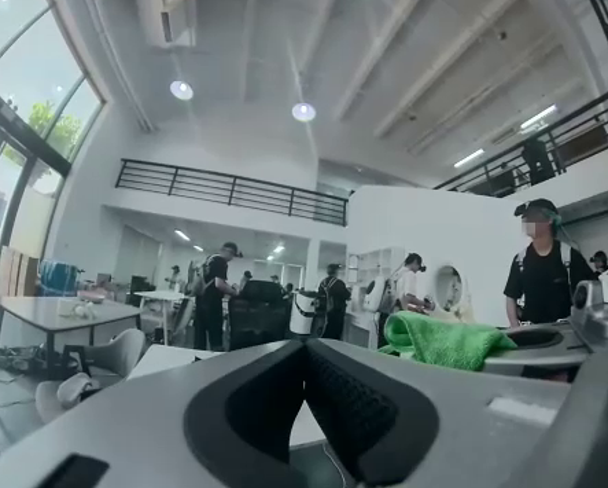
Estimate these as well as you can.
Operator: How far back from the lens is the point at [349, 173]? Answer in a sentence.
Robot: Seen from the camera, the point at [349, 173] lies at a depth of 6.26 m.
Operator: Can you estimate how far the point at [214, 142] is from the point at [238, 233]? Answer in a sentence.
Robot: The point at [238, 233] and the point at [214, 142] are 2.49 m apart.
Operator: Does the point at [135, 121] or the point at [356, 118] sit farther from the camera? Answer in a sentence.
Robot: Of the point at [135, 121] and the point at [356, 118], the one sitting further away is the point at [356, 118].
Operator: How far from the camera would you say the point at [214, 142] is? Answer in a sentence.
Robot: From where the picture was taken, the point at [214, 142] is about 4.86 m away.
